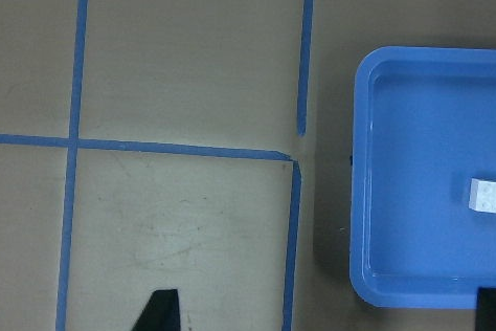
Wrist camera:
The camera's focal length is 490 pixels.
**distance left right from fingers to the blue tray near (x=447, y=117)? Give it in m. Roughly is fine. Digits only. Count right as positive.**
0.15

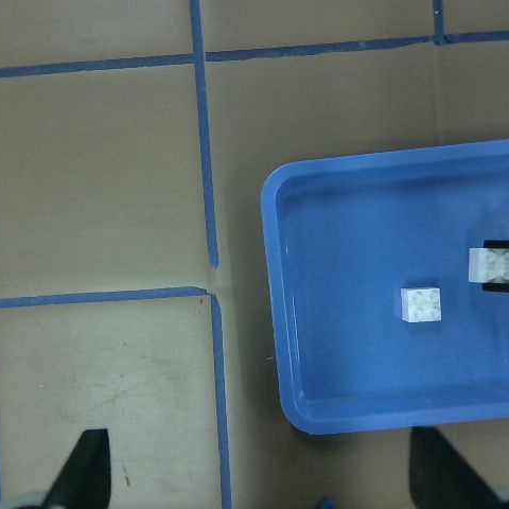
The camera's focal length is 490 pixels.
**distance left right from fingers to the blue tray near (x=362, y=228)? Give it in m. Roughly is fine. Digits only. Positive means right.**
0.13

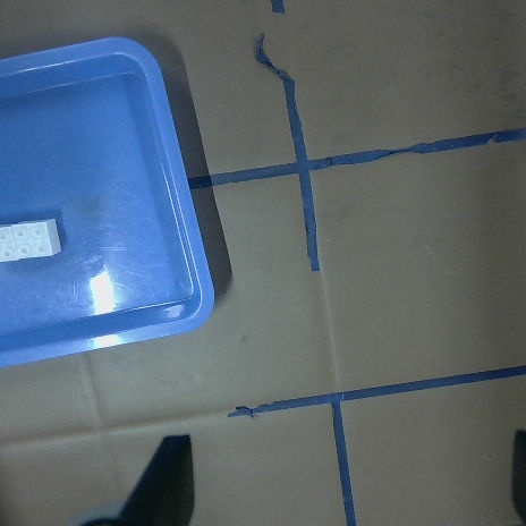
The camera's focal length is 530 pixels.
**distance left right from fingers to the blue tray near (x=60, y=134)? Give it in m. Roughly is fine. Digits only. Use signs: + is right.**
-0.24

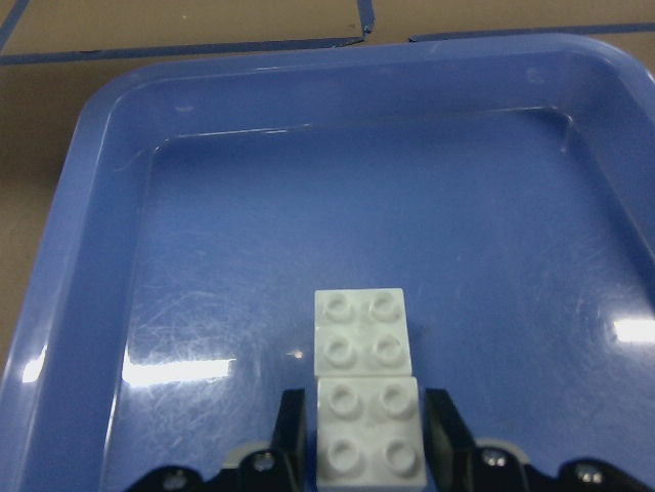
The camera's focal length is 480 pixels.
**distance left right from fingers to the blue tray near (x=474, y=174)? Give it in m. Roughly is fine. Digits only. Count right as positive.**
0.06

